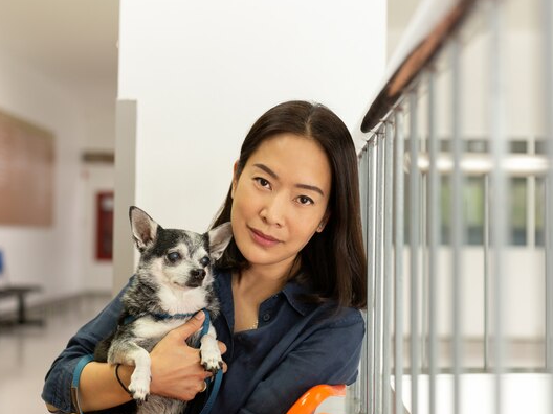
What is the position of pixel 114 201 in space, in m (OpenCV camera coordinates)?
(-0.58, -0.02, 2.26)

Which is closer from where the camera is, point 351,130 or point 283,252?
point 283,252

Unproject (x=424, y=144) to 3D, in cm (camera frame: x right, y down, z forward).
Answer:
(73, -31, 310)

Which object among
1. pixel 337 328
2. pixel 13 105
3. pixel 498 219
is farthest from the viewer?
pixel 13 105

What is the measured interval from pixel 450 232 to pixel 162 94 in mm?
1632

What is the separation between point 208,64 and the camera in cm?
230

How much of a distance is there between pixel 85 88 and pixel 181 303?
1043 centimetres

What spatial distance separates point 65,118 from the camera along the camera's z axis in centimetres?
1125

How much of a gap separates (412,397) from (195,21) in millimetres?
1650

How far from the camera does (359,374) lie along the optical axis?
2.06 meters

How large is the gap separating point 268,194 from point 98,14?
6419mm

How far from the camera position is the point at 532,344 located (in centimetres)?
676

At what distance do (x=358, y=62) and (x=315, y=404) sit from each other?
1.38m

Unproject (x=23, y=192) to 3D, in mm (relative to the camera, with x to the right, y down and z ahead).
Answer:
(-3812, -213, 9430)

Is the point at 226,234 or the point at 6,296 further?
the point at 6,296

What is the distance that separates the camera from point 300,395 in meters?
1.39

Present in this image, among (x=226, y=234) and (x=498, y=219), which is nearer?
(x=498, y=219)

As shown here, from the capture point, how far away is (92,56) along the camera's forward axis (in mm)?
9027

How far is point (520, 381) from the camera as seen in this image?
242cm

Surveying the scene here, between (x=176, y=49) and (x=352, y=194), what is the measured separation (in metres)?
1.12

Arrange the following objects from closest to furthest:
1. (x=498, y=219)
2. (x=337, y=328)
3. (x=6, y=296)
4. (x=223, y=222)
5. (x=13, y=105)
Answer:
(x=498, y=219), (x=337, y=328), (x=223, y=222), (x=6, y=296), (x=13, y=105)

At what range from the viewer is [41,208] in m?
10.1

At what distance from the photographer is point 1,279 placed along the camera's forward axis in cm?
877
